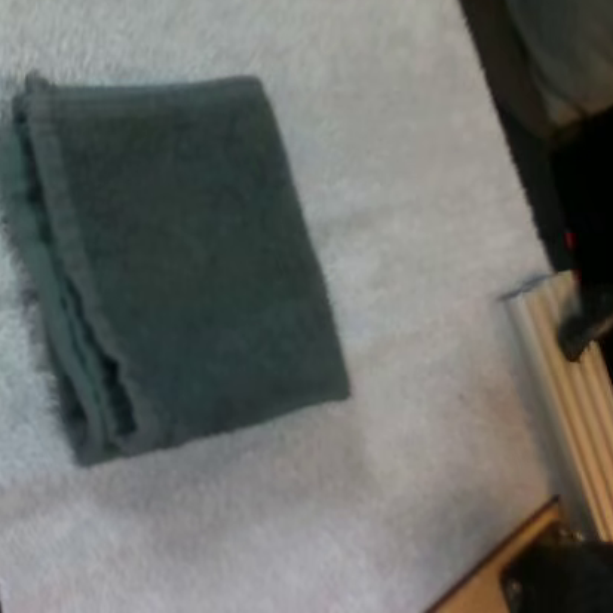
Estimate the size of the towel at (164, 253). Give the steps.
Physical span ≈ 12.9 cm
Edges: (117, 88), (216, 432)
Span in the image = √((216 − 117)² + (432 − 88)²) = 358 px
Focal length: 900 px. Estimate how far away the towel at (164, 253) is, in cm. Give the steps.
Depth = focal length × physical span ÷ span in the image = 900 × 12.9 ÷ 358 = 32.4 cm
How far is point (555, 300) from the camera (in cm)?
54.5
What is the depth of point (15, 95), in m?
0.292
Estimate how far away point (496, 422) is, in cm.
48.7
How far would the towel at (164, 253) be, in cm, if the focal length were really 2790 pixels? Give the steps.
Depth = focal length × physical span ÷ span in the image = 2790 × 12.9 ÷ 358 = 100.5 cm
